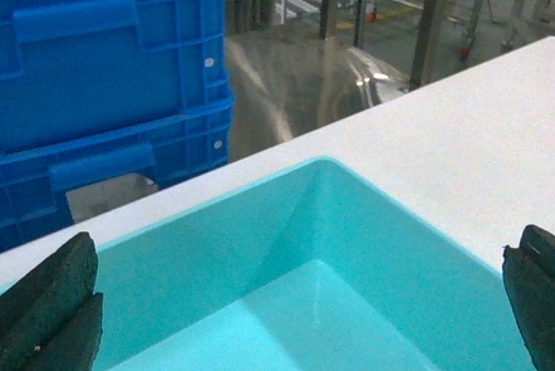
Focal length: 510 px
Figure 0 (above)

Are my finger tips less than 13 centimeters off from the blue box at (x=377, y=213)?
No
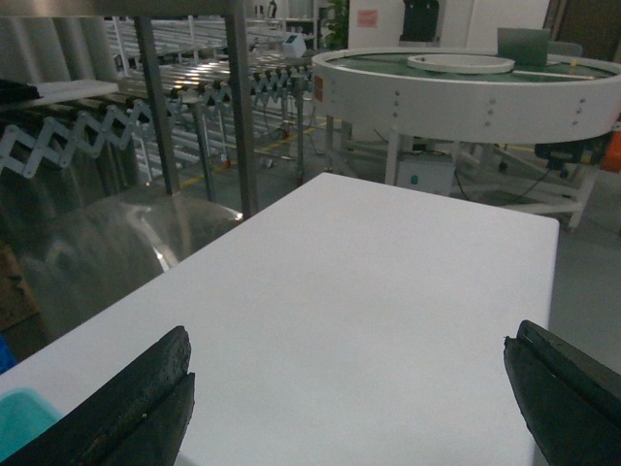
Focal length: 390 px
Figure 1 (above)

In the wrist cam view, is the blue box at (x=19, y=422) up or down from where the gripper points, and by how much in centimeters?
17.4 down
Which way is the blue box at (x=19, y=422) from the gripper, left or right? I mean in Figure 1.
left
